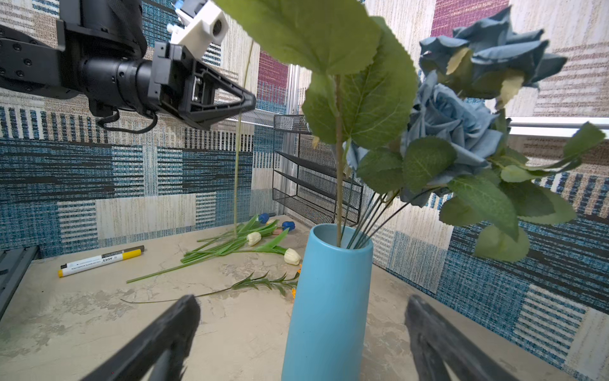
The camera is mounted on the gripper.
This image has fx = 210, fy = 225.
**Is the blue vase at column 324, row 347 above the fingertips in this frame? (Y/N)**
N.

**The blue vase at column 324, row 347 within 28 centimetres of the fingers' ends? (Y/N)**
Y.

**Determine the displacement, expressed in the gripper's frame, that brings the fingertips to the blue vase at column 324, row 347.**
2.6 centimetres to the right, 14.9 centimetres down and 6.6 centimetres forward.

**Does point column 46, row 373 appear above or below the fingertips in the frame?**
Below.

